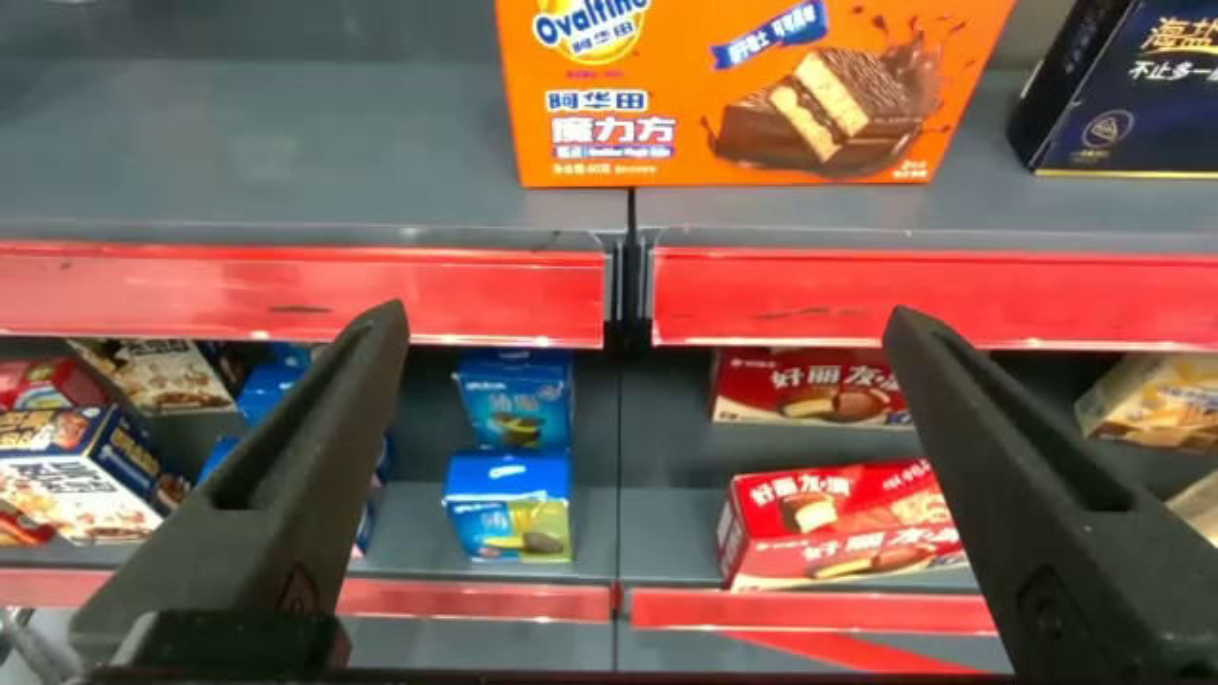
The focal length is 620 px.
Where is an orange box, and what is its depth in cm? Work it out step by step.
Position in the image: (674, 92)
Edge pixels: (509, 93), (971, 93)
Apparent span = 971 - 509 = 462 px
True span ~ 17.1 cm
Distance from the camera = focal length * true span / apparent span = 620 * 17.1 / 462 = 22.9 cm
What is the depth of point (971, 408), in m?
0.095
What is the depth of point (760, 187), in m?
0.261
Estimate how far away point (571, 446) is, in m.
0.611
